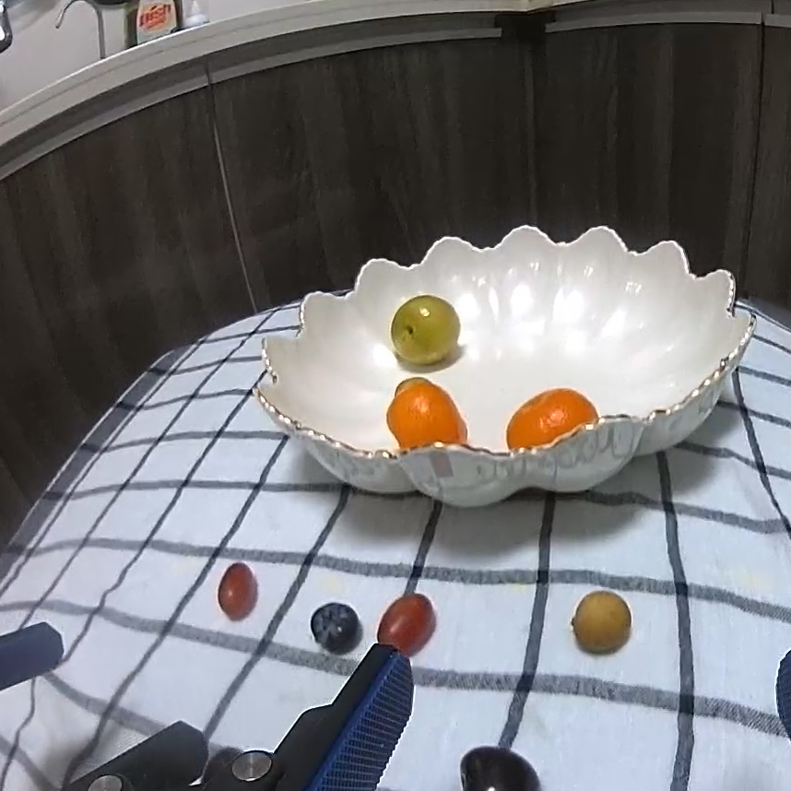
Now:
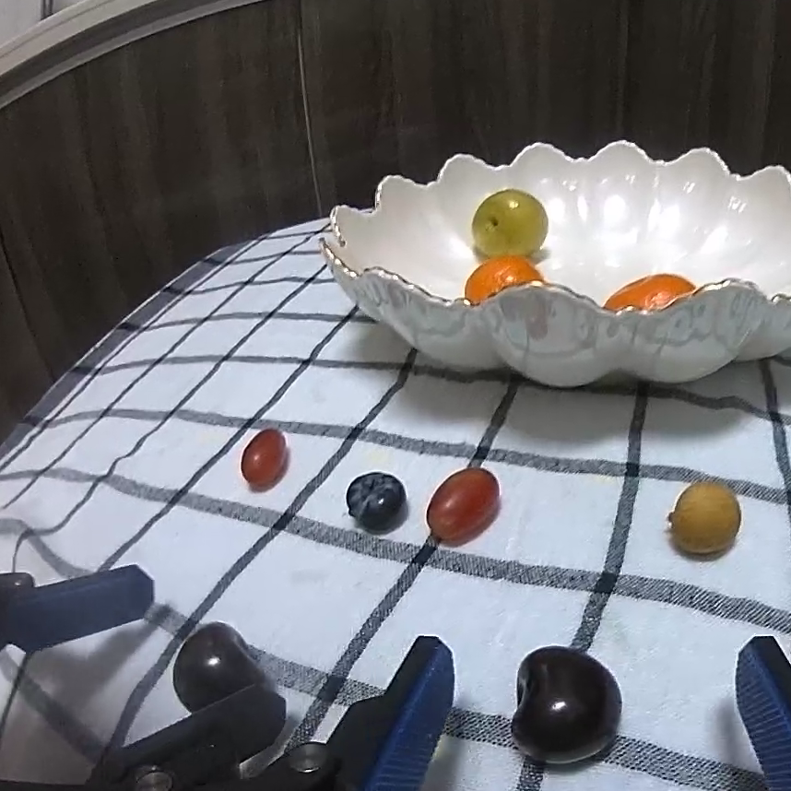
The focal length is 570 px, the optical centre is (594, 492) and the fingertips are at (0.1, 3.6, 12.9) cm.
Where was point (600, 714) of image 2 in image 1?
out of view
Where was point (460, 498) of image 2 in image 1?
[402, 622]
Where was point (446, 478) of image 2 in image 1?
[389, 604]
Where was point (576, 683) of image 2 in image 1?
[503, 773]
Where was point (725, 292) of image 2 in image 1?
[600, 429]
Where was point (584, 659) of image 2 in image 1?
[508, 754]
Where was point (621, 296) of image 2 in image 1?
[522, 417]
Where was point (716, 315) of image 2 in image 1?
[597, 444]
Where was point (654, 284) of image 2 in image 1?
[549, 402]
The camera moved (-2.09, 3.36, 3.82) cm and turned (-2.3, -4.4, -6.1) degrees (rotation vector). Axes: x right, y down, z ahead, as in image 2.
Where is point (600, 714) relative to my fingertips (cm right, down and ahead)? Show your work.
In image 1: out of view, so can't triangulate
Depth ~ 12.1 cm
Right of the camera ~ 0.1 cm
Down from the camera ~ 5.0 cm
Offset = (right, down, depth) - fingertips = (0.1, 5.0, 12.1) - (0.1, 3.6, 12.9) = (0.0, 1.4, -0.8) cm
Would the fingertips close on that exact spot? maybe
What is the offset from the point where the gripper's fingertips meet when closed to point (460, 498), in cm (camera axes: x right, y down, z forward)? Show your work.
In image 1: (402, 622)
Lens distortion: too large to triangulate
Depth ~ 18.0 cm
Right of the camera = (x - centre x) * depth / focal length = (460 - 594) * 18.0 / 570 = -4.2 cm
Down from the camera = (y - centre y) * depth / focal length = (498 - 492) * 18.0 / 570 = 0.2 cm
Offset = (right, down, depth) - fingertips = (-4.2, 0.2, 18.0) - (0.1, 3.6, 12.9) = (-4.3, -3.4, 5.1) cm
Would the fingertips close on that exact spot? no
